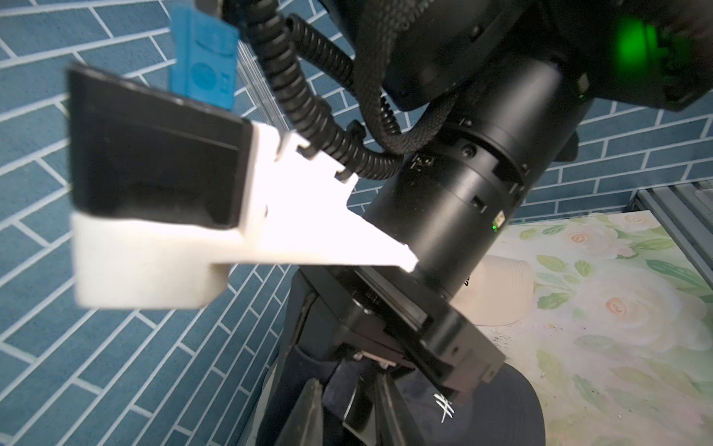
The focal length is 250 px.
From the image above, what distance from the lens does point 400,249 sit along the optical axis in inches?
3.41

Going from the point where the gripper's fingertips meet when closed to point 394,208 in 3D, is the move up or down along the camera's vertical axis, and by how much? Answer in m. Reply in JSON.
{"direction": "up", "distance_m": 0.062}

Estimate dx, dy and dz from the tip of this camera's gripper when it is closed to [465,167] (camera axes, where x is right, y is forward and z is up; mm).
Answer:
(47, 5, 77)

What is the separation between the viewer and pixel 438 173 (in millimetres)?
103

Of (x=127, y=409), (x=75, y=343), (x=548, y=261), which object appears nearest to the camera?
(x=75, y=343)

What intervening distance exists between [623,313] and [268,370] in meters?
0.660

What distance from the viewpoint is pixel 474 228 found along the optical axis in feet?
0.332

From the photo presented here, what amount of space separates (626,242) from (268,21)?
0.667 metres

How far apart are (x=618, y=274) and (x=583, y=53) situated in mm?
513

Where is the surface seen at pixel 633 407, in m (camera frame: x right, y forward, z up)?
(0.359, 0.311, -0.196)

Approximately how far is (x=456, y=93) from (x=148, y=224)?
0.114 m

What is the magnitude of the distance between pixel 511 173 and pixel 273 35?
0.099 m

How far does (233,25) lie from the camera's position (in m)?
0.062

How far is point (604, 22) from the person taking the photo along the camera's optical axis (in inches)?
3.18

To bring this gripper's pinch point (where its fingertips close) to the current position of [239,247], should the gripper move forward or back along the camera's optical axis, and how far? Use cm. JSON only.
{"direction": "back", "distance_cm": 3.4}

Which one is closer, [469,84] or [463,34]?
[463,34]

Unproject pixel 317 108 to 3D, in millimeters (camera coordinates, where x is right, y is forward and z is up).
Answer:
(-9, 72, 35)

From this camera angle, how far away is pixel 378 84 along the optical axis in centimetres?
7.5

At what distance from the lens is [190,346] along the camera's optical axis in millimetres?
437

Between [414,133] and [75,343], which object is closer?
[414,133]

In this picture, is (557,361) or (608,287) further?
(608,287)

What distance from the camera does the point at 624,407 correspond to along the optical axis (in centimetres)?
31.4

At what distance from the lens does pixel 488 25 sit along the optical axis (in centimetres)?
8.1

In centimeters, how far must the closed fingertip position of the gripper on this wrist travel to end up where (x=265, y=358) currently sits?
56.2

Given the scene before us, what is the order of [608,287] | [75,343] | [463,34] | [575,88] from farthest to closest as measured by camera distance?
[608,287] > [75,343] > [575,88] > [463,34]

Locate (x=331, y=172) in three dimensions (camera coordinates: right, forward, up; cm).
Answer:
(-0.6, 8.5, 2.1)

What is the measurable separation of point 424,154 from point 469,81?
0.034 m
